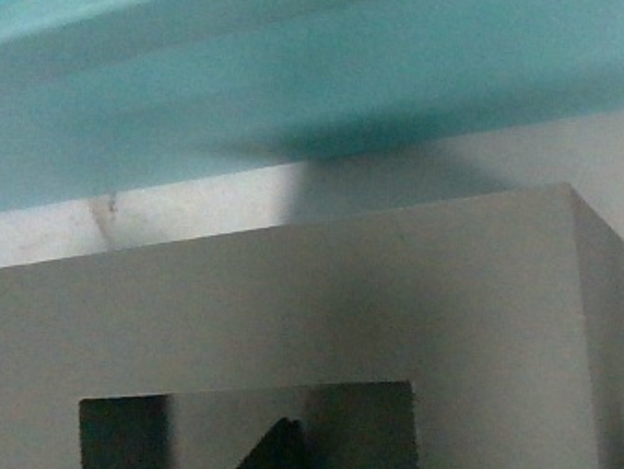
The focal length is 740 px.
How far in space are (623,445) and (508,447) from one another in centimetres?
2.7

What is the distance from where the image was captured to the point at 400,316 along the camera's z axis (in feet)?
0.292

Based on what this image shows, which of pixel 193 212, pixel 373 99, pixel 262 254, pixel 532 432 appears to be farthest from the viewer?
pixel 193 212

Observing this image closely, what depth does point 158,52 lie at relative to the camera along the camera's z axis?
103 mm

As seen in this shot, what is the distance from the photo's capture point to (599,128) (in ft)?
0.521

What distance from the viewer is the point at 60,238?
0.228 meters

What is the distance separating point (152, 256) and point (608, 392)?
0.214 ft

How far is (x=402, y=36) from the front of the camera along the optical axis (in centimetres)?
10.2

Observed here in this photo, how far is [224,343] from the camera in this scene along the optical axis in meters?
0.101

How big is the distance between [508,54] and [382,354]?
51mm

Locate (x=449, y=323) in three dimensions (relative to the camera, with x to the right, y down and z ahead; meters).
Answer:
(0.016, 0.010, 0.085)

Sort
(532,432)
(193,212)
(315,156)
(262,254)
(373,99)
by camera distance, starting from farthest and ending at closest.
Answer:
(193,212) → (315,156) → (373,99) → (262,254) → (532,432)

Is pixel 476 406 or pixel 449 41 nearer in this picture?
pixel 476 406

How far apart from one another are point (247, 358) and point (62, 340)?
0.105 feet

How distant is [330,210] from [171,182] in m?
0.048

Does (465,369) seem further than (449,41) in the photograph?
No

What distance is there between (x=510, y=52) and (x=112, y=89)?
61 millimetres

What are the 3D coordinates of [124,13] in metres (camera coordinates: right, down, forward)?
(-0.021, -0.025, 0.089)

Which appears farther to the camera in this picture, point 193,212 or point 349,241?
point 193,212

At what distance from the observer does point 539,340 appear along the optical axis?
80mm

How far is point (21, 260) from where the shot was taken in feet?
0.768

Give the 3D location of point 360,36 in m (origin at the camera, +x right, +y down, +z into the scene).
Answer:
(0.007, -0.027, 0.102)

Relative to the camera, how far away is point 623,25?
0.333 feet
